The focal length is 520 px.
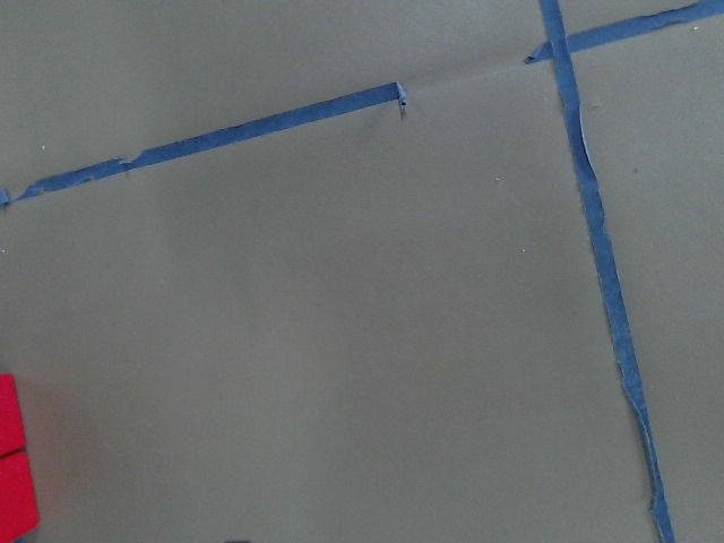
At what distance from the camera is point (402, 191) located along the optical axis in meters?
0.307

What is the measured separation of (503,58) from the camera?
29.7 centimetres

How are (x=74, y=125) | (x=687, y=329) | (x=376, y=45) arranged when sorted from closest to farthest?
1. (x=687, y=329)
2. (x=376, y=45)
3. (x=74, y=125)

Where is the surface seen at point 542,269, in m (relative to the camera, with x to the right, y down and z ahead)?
(0.100, 0.000, 0.293)

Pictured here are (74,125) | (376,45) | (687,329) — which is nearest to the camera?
(687,329)

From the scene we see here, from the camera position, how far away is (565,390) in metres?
0.290

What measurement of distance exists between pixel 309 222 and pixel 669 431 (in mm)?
231

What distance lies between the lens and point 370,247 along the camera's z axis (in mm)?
310

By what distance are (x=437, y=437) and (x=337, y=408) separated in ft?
0.198

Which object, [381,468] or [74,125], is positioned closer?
[381,468]

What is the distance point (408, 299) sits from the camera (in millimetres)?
305

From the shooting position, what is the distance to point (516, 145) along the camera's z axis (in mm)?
295

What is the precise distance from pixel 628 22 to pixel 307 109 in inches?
7.32

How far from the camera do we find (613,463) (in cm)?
28.5

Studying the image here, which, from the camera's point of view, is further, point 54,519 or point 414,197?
point 54,519

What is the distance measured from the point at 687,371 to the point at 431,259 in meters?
0.149

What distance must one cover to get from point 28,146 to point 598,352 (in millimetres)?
382

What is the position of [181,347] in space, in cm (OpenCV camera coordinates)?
(-11.5, 4.9, 33.0)

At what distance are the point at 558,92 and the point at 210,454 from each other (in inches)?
11.72

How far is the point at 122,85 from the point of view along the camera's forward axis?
0.339 m

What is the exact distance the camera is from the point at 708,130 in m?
0.278

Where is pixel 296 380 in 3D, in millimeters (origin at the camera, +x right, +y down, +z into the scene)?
(-40, 67, 317)
